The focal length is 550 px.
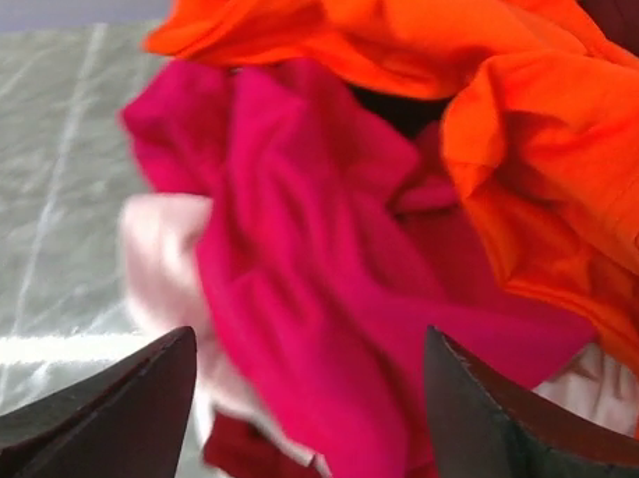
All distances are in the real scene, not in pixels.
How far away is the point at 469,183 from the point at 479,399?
0.428 feet

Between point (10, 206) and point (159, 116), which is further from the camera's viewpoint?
point (10, 206)

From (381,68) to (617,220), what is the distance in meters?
0.144

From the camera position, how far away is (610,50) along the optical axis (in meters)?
0.270

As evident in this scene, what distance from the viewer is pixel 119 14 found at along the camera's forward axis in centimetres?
43.1

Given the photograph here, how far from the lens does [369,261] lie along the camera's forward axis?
0.216m

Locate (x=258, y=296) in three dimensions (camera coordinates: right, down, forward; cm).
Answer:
(-2.4, 2.3, 22.0)

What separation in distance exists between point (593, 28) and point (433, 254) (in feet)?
0.502

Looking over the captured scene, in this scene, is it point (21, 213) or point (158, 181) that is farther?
point (21, 213)

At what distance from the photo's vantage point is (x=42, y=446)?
7.2cm

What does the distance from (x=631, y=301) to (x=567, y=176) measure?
0.068m

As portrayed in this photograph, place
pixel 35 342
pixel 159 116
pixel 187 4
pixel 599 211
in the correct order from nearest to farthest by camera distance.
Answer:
1. pixel 599 211
2. pixel 159 116
3. pixel 187 4
4. pixel 35 342

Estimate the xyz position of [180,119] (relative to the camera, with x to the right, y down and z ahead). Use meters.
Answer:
(-0.069, -0.060, 0.279)

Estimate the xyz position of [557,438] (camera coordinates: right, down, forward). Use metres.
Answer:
(0.033, 0.028, 0.074)

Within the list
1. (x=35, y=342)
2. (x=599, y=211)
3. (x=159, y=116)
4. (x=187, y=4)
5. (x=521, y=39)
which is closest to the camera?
(x=599, y=211)

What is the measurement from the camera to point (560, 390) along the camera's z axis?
0.253m

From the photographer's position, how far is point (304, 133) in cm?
24.0

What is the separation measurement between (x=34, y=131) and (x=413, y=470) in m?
0.375

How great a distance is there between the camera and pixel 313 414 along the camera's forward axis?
21.4 centimetres

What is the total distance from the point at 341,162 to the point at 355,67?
2.31 inches

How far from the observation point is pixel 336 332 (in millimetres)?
208

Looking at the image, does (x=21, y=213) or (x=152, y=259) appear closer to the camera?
(x=152, y=259)

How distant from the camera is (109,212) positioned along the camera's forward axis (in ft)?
1.335
